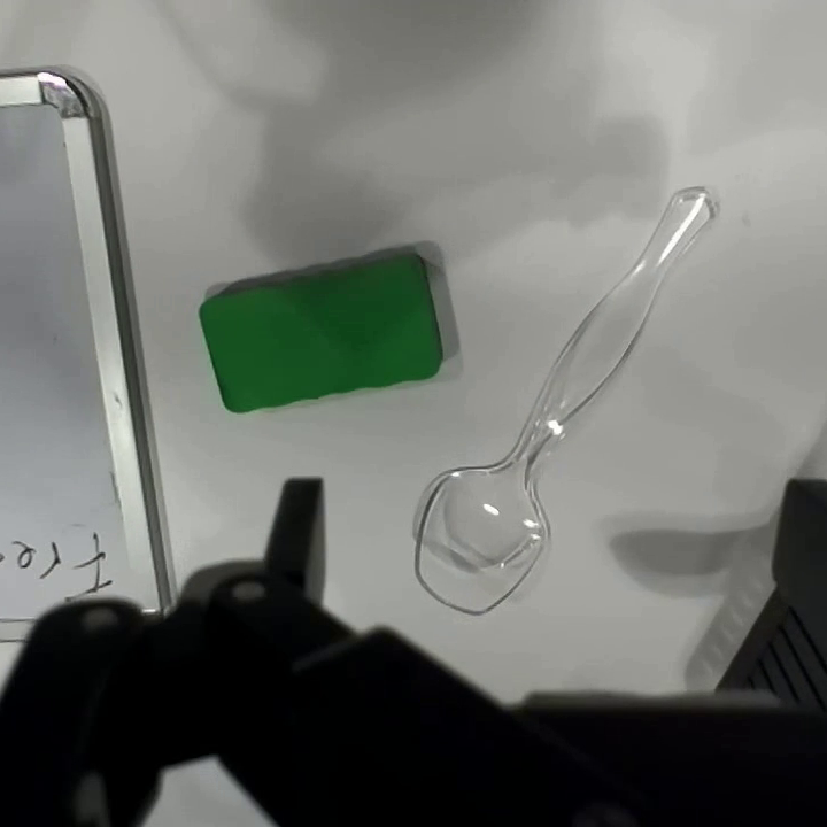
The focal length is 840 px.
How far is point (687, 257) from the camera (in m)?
0.367
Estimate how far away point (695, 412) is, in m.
0.386
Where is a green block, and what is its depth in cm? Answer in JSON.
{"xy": [323, 334], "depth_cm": 37.7}
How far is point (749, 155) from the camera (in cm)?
35.2
